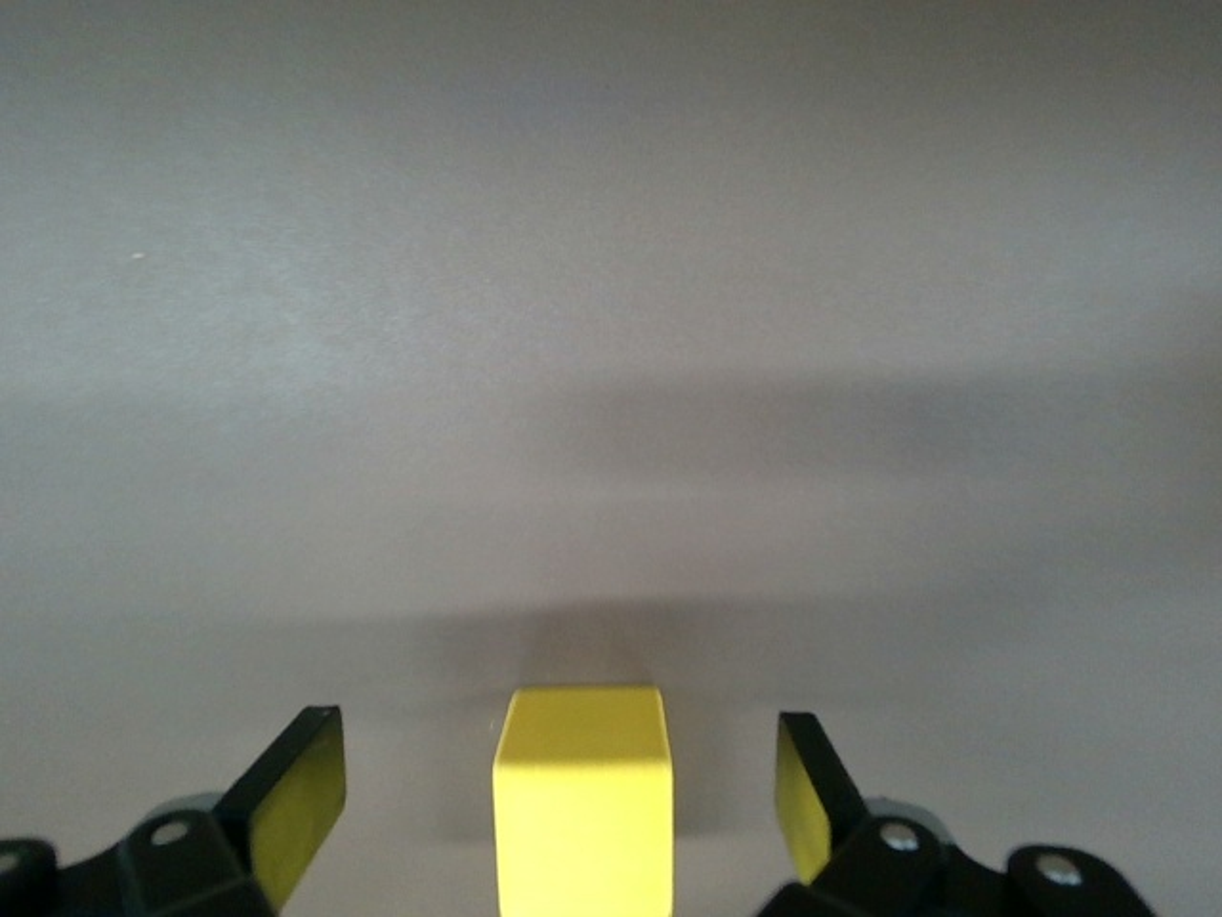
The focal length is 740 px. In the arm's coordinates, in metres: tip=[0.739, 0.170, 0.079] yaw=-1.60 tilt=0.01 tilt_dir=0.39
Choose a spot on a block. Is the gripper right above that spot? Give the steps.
Block: at (585, 803)
Going straight down, the gripper lands at: (581, 617)
Offset right in the picture ≈ 0.002 m
Offset up in the picture ≈ -0.036 m
Picture right, in the arm's axes = (cos(yaw), sin(yaw)) = (cos(-1.60), sin(-1.60)) = (-0.029, -1.000)
Picture up, in the arm's axes = (-sin(yaw), cos(yaw)) = (1.000, -0.029)
Move = offset right * picture right + offset up * picture up = 0.002 * (-0.029, -1.000) + (-0.036) * (1.000, -0.029) = (-0.036, -0.001) m
Goal = tip + move = (0.739, 0.170) + (-0.036, -0.001) = (0.703, 0.169) m
Length of the move = sqrt((-0.036)^2 + (-0.001)^2) = 0.036 m
Lined up (within 0.02 m)? 0.036 >= 0.02, so no
